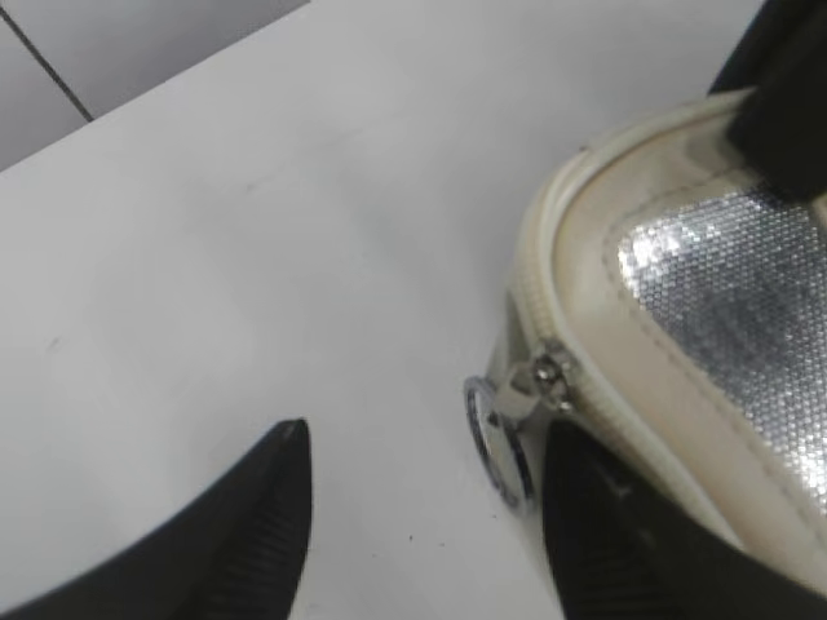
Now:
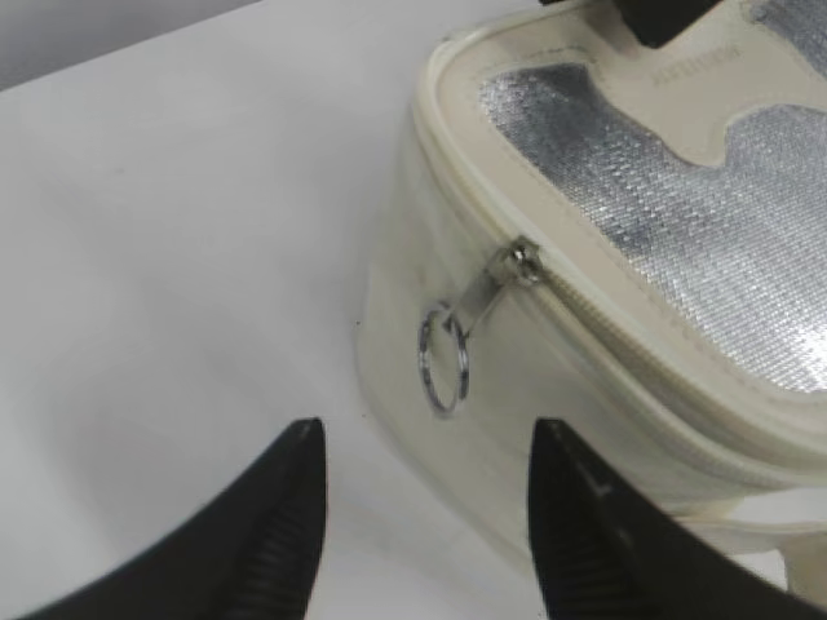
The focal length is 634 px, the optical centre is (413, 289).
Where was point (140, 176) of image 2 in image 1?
[230, 184]
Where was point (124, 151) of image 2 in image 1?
[215, 152]
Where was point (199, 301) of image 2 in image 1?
[286, 349]
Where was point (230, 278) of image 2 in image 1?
[321, 318]
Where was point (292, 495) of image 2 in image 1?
on the gripper
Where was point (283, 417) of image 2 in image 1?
[371, 508]
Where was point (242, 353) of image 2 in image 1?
[329, 419]
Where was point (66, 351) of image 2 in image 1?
[150, 410]
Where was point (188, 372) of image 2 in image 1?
hidden
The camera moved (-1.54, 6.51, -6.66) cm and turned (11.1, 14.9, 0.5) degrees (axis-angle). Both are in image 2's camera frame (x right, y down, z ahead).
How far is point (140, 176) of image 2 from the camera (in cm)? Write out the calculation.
Same point in image 1: (230, 184)
Lens distortion: small
Corrected for the turn = (230, 184) rotated by (-11.1, -14.9, -0.5) degrees = (35, 306)
Disparity in y = 306 − 176 = 130 px
Pixels from centre = 306 − 289 = 17 px
Depth = (focal length × move down − pixels from centre × move ahead) ÷ disparity = (634 × 6.51 − 17 × (-6.66)) ÷ 130 = (4127.34 − (-113.22)) ÷ 130 = 4240.56 ÷ 130 = 32.6 cm
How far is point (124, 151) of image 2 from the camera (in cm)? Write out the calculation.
Same point in image 1: (215, 152)
Lens distortion: small
Corrected for the turn = (215, 152) rotated by (-11.1, -14.9, -0.5) degrees = (20, 271)
Disparity in y = 271 − 151 = 120 px
Pixels from centre = 271 − 289 = -18 px
Depth = (focal length × move down − pixels from centre × move ahead) ÷ disparity = (634 × 6.51 − (-18) × (-6.66)) ÷ 120 = (4127.34 − 119.88) ÷ 120 = 4007.46 ÷ 120 = 33.4 cm
